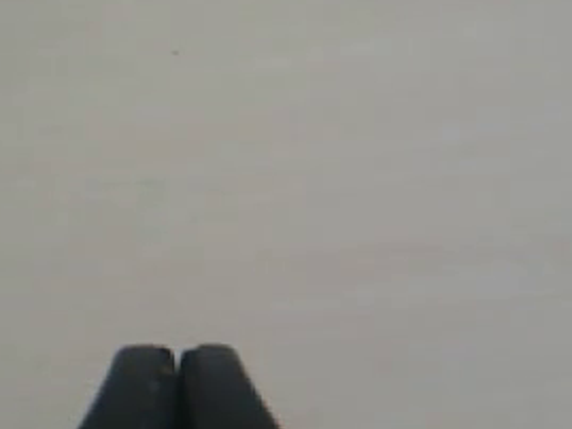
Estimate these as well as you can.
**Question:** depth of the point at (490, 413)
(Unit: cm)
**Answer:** ~34.6 cm.

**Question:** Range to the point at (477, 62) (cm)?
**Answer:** ~53.4 cm.

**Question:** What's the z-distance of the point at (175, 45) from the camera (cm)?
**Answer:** ~55.6 cm.

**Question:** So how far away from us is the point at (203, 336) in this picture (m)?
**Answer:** ~0.377 m.

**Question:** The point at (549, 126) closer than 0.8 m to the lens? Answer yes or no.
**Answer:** Yes.

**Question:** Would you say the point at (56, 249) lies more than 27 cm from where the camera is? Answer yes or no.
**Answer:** Yes.

